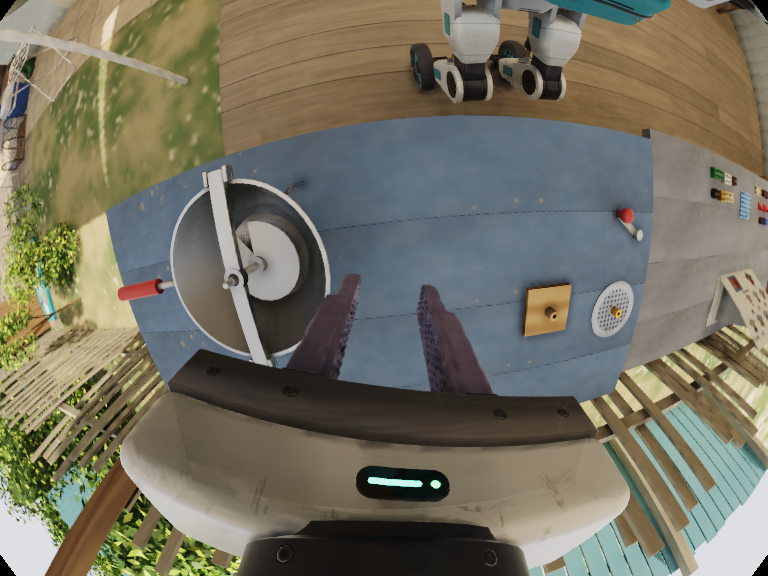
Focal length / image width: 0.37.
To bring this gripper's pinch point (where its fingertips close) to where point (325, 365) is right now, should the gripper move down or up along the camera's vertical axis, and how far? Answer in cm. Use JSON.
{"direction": "down", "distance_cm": 2.4}

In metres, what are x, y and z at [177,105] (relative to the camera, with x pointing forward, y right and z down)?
(0.968, -1.078, -0.953)

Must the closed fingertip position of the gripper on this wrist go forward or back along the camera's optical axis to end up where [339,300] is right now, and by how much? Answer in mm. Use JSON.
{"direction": "back", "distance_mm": 55}

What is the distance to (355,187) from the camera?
0.384 metres

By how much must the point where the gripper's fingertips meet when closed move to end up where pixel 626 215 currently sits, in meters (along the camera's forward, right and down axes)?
(0.132, 0.406, -0.127)

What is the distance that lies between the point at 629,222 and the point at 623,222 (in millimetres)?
38

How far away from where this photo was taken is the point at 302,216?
268 mm

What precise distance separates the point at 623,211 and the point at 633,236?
0.271ft

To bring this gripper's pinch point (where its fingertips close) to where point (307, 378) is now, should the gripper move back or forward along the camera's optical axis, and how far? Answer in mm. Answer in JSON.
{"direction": "back", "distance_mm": 134}

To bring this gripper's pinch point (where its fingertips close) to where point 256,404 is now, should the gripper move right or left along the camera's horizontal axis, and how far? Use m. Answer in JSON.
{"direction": "left", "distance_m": 0.036}

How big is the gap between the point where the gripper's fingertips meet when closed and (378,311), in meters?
0.245

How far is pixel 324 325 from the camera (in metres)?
0.125

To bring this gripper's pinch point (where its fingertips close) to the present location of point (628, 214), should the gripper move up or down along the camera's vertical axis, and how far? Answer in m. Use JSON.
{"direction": "up", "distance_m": 0.129}

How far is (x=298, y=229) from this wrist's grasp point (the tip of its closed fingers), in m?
0.194

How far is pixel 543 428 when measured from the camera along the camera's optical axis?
0.065 meters

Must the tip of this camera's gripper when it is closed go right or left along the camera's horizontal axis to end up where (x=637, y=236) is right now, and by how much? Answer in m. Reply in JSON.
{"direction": "right", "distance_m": 0.471}

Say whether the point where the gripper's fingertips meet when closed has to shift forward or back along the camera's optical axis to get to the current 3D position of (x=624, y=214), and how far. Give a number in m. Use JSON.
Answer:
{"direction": "forward", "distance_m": 0.135}

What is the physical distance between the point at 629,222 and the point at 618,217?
0.091 feet

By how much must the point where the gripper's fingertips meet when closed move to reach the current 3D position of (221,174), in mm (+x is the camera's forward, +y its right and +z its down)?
(34, -173, -123)

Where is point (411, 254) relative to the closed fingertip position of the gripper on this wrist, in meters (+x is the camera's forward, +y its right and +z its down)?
(0.209, 0.037, -0.055)
